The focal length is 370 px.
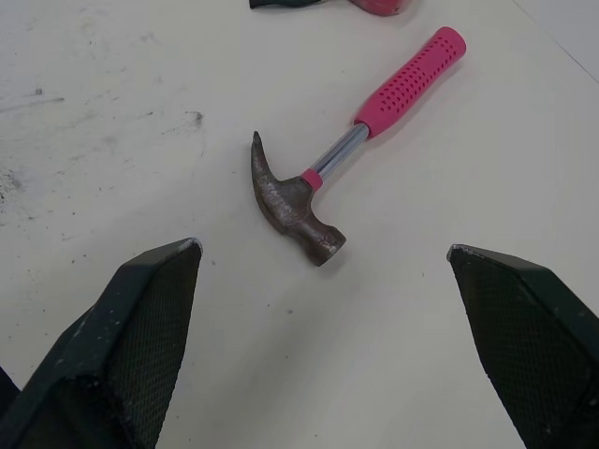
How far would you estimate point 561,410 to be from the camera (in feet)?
0.204

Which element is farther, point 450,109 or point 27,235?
point 450,109

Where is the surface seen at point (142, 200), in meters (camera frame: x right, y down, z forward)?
(-0.076, -0.014, 0.179)

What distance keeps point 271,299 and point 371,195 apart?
7.8 centimetres

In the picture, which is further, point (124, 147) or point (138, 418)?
point (124, 147)

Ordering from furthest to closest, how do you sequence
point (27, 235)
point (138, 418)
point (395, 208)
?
1. point (395, 208)
2. point (27, 235)
3. point (138, 418)

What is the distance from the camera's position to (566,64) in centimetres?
26.1

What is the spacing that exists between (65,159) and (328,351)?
157 millimetres

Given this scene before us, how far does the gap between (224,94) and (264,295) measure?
112 mm

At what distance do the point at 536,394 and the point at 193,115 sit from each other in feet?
0.613

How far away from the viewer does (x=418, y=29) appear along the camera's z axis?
0.241 metres

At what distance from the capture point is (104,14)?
0.201 m

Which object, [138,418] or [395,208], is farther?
[395,208]

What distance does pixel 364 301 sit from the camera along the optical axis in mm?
183

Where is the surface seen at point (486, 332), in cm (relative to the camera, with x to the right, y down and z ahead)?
(4.4, 2.4, 8.5)

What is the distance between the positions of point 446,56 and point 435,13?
0.150ft

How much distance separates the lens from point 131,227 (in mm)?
175

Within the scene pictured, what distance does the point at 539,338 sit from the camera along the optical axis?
0.066 metres

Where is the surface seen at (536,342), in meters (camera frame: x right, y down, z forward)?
(0.044, 0.021, 0.067)

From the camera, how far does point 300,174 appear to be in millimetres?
198

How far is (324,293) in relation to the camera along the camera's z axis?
0.597 feet

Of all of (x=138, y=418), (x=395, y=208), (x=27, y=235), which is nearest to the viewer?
(x=138, y=418)

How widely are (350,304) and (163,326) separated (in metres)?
0.121
